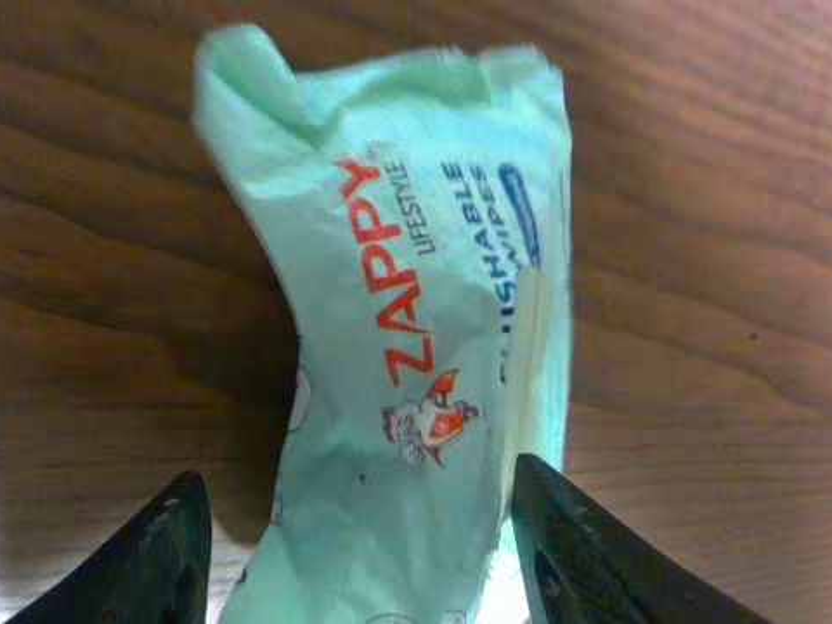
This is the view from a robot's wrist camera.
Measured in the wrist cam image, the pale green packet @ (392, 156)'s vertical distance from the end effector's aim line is 5.4 cm up.
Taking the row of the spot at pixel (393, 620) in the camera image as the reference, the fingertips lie above it.
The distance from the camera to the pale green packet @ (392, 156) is 10.3 cm.
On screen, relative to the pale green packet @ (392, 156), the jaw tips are lower.
